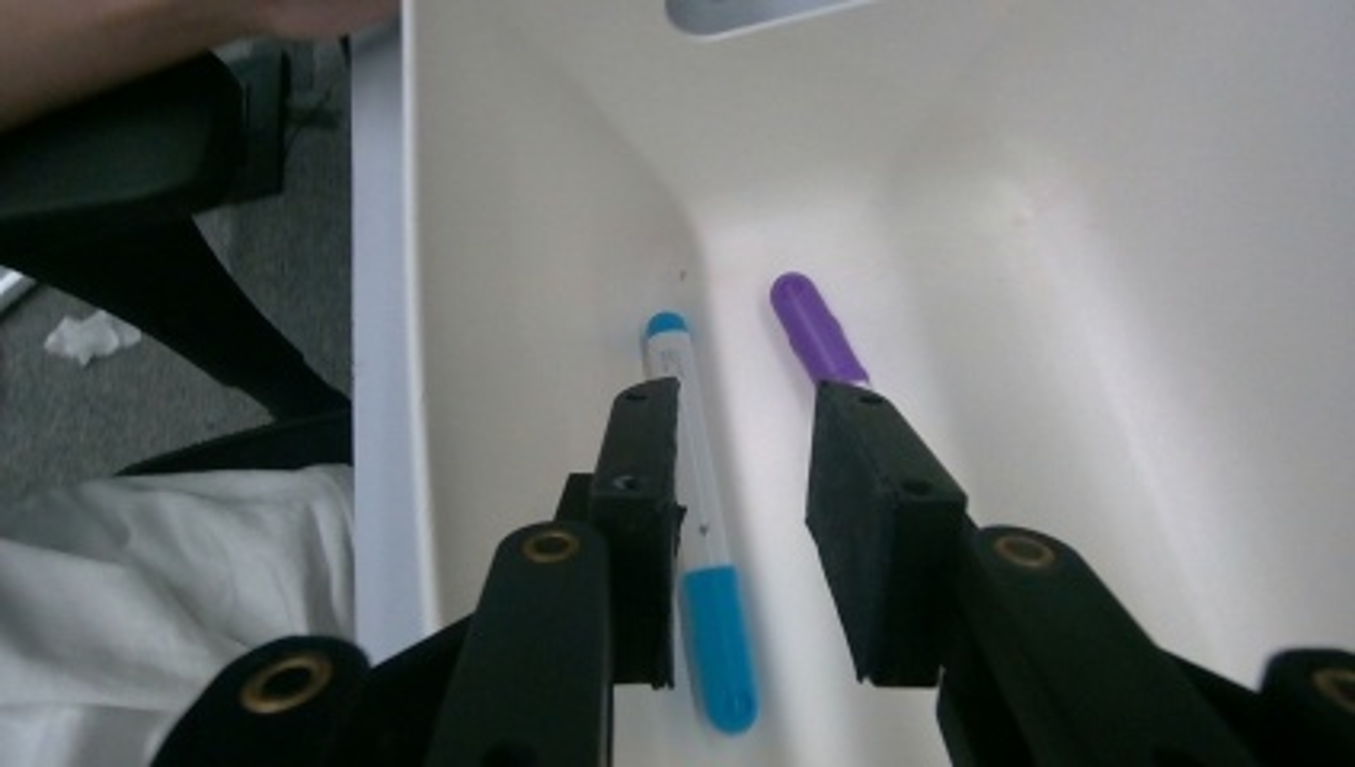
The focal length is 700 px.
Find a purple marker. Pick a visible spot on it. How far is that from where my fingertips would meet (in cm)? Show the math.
Where the fingertips would meet: pixel (732, 424), depth ~ 11.2 cm
Purple marker: pixel (816, 327), depth ~ 23.0 cm
Ahead = object depth - fingertip depth = 23.0 - 11.2 = 11.8 cm
Right of the fingertips ~ 3.7 cm
Down from the fingertips ~ -2.5 cm
Straight-line distance = sqrt(ahead**2 + right**2 + down**2) = sqrt(11.8**2 + 3.7**2 + (-2.5)**2) = 12.6 cm
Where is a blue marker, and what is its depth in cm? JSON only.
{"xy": [704, 541], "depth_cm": 21.2}
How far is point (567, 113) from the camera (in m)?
0.189
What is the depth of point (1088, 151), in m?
0.219
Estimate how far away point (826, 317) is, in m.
0.232
